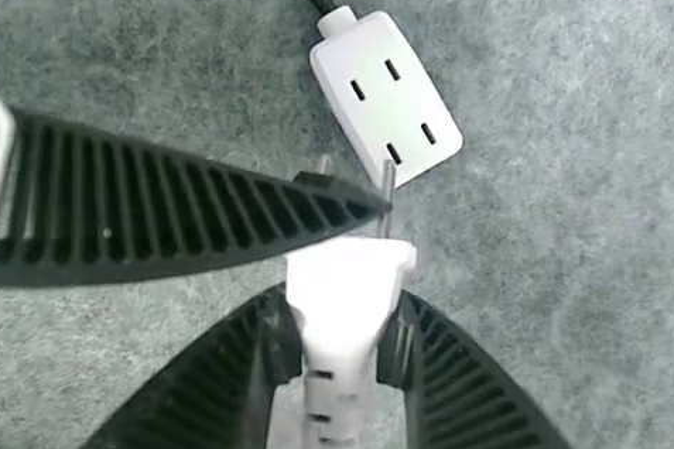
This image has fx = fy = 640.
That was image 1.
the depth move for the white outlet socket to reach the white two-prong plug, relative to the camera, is closer
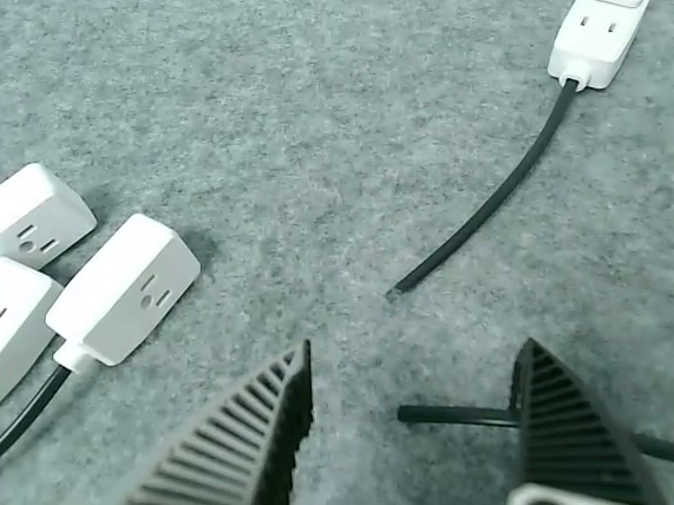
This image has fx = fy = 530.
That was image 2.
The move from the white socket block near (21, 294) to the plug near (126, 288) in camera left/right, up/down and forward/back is 1.6in to the right, 0.1in up and 0.5in back.
